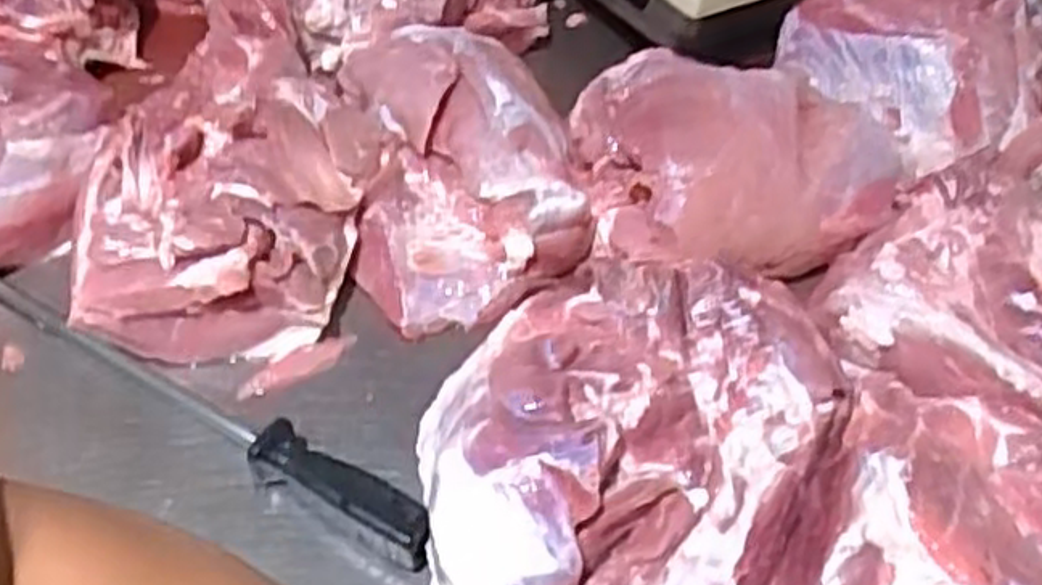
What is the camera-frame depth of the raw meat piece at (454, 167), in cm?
79.0
